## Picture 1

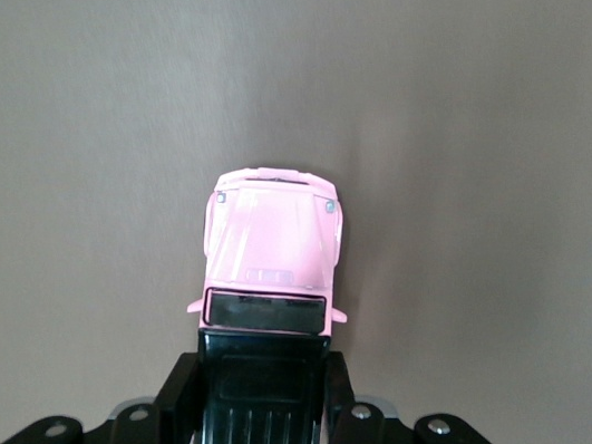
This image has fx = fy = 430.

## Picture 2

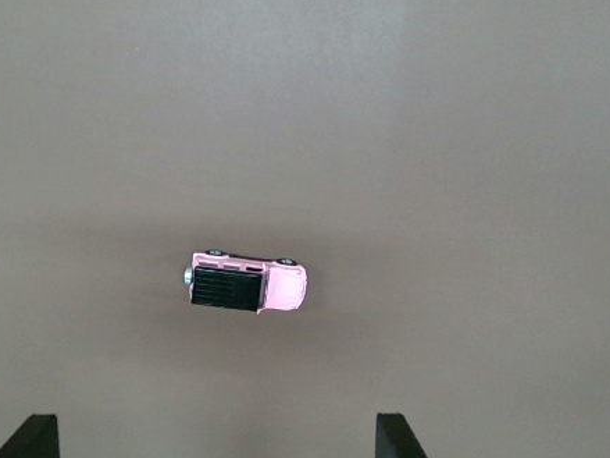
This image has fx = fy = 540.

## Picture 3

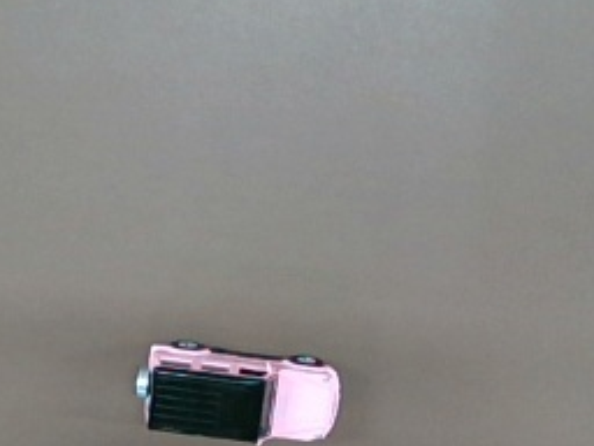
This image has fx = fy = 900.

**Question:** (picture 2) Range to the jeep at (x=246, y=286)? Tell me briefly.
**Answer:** Maybe 55.4 cm.

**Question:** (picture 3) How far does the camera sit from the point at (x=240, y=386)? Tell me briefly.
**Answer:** The point at (x=240, y=386) sits about 55.0 cm away.

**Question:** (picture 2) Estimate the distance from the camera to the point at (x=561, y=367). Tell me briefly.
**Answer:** Estimated at 65.5 cm.

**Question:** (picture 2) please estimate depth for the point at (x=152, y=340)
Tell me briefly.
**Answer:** The camera is 61.3 cm from the point at (x=152, y=340).

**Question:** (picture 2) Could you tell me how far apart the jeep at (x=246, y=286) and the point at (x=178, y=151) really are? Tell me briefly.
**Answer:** Around 16.1 cm.

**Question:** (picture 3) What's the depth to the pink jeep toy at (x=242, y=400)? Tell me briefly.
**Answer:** Looks like 55.0 cm.

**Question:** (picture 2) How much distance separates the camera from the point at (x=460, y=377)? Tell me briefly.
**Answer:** 64.9 cm or so.

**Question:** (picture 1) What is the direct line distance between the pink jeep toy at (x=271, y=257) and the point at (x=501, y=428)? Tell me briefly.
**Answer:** Somewhere around 14.0 cm.

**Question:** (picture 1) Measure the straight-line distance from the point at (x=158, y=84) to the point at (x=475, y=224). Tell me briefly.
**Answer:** It comes to 14.5 cm.

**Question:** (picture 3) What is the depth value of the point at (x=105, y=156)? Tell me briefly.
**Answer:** Approximately 57.9 cm.

